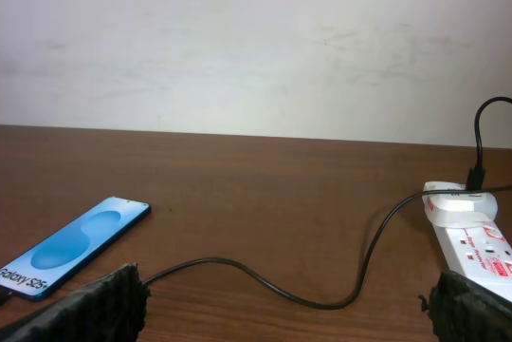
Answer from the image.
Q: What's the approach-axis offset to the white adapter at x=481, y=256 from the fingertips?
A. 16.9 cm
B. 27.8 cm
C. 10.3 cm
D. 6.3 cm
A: A
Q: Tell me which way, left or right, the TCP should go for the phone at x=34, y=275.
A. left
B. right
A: A
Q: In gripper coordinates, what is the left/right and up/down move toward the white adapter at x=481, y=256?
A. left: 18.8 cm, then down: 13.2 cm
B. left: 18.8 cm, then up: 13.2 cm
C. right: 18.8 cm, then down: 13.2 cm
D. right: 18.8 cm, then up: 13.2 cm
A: C
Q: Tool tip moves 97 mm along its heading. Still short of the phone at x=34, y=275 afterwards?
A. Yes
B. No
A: A
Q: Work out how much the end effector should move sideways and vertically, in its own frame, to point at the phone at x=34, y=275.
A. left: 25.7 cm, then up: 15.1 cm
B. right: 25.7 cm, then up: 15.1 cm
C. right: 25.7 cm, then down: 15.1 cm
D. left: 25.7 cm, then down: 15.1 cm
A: D
